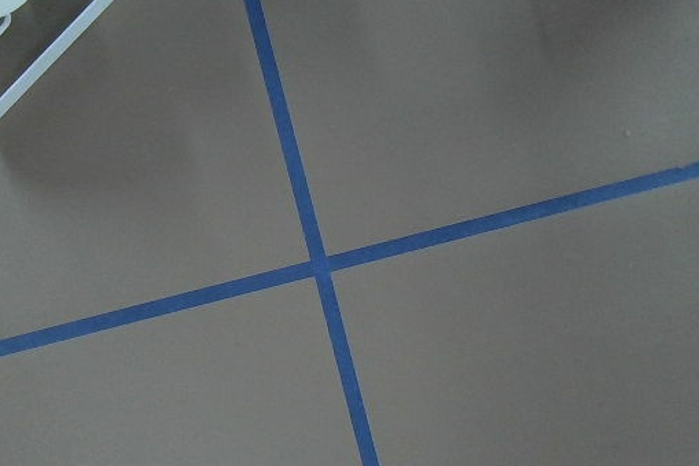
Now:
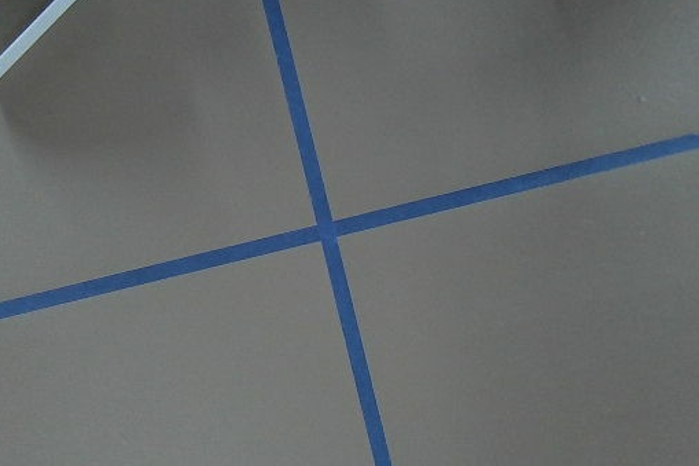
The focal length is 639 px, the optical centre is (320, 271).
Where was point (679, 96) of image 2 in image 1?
[664, 130]
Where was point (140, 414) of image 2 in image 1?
[139, 448]
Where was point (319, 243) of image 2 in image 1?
[312, 279]
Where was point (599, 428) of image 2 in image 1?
[591, 457]
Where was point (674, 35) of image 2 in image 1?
[659, 70]
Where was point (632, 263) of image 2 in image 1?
[620, 294]
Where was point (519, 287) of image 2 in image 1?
[510, 319]
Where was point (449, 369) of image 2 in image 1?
[442, 400]
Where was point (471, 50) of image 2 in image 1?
[460, 87]
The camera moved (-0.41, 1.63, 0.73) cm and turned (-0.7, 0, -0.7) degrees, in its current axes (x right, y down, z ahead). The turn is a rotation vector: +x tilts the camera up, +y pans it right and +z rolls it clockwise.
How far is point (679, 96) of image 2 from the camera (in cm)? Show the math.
Same point in image 1: (664, 130)
Lens distortion: small
Without the rotation = (664, 130) rotated by (0.7, 0, 0.7) degrees = (667, 126)
Shift in y = 126 - 96 = 30 px
Pixels from centre = 126 - 271 = -145 px
Depth = (focal length * move down - pixels from centre * move ahead) / shift = (639 * 1.63 - (-145) * 0.73) / 30 = (1041.57 - (-105.85)) / 30 = 1147.42 / 30 = 38.2 cm
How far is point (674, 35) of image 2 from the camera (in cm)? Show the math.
Same point in image 1: (659, 70)
Lens distortion: small
Without the rotation = (659, 70) rotated by (0.7, 0, 0.7) degrees = (663, 66)
Shift in y = 66 - 35 = 31 px
Pixels from centre = 66 - 271 = -205 px
Depth = (focal length * move down - pixels from centre * move ahead) / shift = (639 * 1.63 - (-205) * 0.73) / 31 = (1041.57 - (-149.65)) / 31 = 1191.22 / 31 = 38.4 cm
